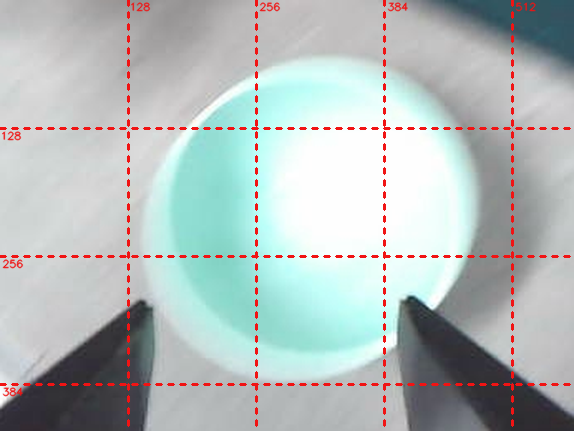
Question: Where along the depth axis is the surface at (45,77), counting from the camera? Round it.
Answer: about 40 cm

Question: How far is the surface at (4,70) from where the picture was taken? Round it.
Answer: about 41 cm

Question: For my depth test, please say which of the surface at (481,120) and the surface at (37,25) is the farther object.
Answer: the surface at (37,25)

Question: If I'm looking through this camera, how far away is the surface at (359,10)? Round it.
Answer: about 36 cm

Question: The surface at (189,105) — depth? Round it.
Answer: about 37 cm

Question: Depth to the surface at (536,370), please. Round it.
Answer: about 29 cm

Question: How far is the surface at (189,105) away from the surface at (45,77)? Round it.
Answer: about 9 cm

